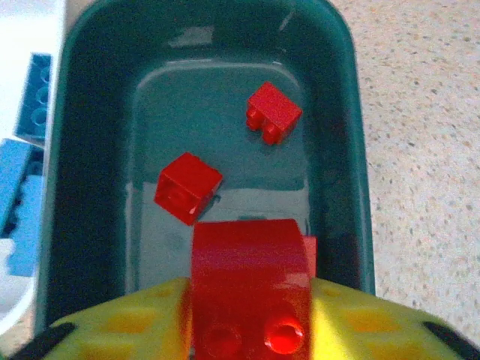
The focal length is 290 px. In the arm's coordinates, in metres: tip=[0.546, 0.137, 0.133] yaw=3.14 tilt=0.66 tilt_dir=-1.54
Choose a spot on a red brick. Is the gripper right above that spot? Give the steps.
Red brick: pixel (251, 285)
Spot straight below the gripper: (245, 292)
Error right in the image ≈ 0.002 m
Error up in the image ≈ 0.004 m
Image right, in the arm's axes = (cos(yaw), sin(yaw)) = (cos(3.14), sin(3.14)) = (-1.000, 0.002)
Image up, in the arm's axes = (-sin(yaw), cos(yaw)) = (-0.002, -1.000)
Move = error right · image right + error up · image up = 0.002 · (-1.000, 0.002) + 0.004 · (-0.002, -1.000) = (-0.002, -0.004) m
Target = tip + move = (0.546, 0.137) + (-0.002, -0.004) = (0.544, 0.133) m
Distance to move = √((-0.002)² + (-0.004)²) = 0.004 m
Lined up (within 0.02 m)? 0.004 < 0.02, so yes
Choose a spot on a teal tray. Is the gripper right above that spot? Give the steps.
Teal tray: pixel (346, 112)
Spot straight below the gripper: (245, 292)
Error right in the image ≈ 0.055 m
Error up in the image ≈ 0.083 m
Image right, in the arm's axes = (cos(yaw), sin(yaw)) = (cos(3.14), sin(3.14)) = (-1.000, 0.002)
Image up, in the arm's axes = (-sin(yaw), cos(yaw)) = (-0.002, -1.000)
Move = error right · image right + error up · image up = 0.055 · (-1.000, 0.002) + 0.083 · (-0.002, -1.000) = (-0.055, -0.083) m
Target = tip + move = (0.546, 0.137) + (-0.055, -0.083) = (0.491, 0.054) m
Distance to move = √((-0.055)² + (-0.083)²) = 0.100 m
Lined up (within 0.02 m)? 0.100 ≥ 0.02, so no
